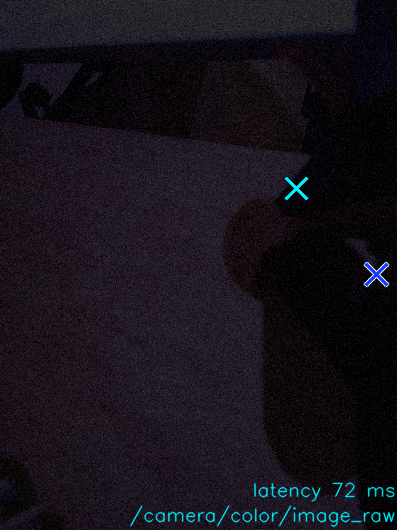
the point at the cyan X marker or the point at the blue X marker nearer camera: The point at the cyan X marker
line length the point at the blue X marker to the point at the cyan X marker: 5.1 cm
